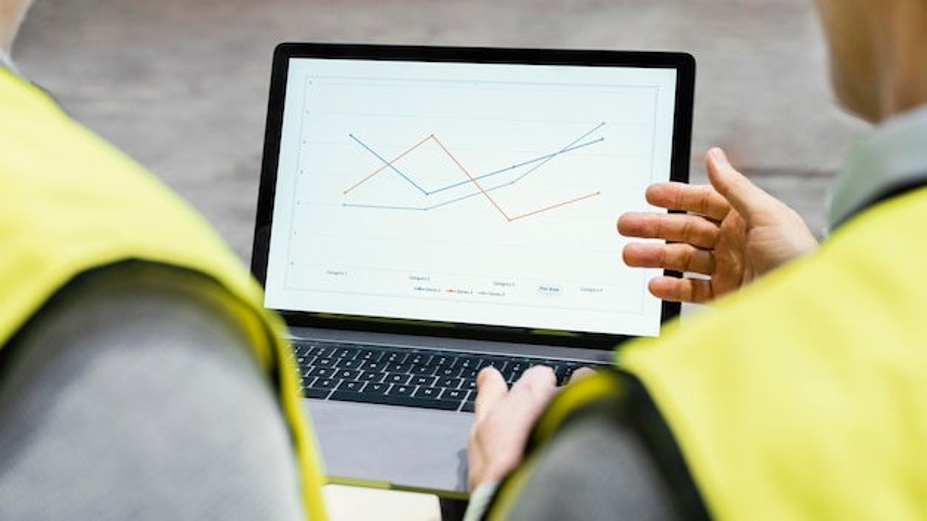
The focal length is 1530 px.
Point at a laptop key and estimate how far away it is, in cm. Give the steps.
Position in the image: (394, 400)
Edges: (330, 395), (459, 406)
Size in the image = √((459 - 330)² + (406 - 395)²) = 129 px
Actual size ≈ 8.4 cm
Distance = focal length × actual size / size in the image = 1530 × 8.4 / 129 = 99.6 cm
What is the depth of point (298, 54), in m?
1.177
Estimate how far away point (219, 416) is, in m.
0.620
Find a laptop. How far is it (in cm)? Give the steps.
Position in the image: (456, 230)
Edges: (310, 412), (607, 52)
Size in the image = √((607 - 310)² + (412 - 52)²) = 467 px
Actual size ≈ 34.8 cm
Distance = focal length × actual size / size in the image = 1530 × 34.8 / 467 = 114.0 cm
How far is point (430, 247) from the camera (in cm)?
114.2
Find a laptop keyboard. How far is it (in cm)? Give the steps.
Position in the image: (406, 375)
Edges: (299, 372), (581, 366)
Size in the image = √((581 - 299)² + (372 - 366)²) = 282 px
Actual size ≈ 19.2 cm
Distance = focal length × actual size / size in the image = 1530 × 19.2 / 282 = 104.2 cm
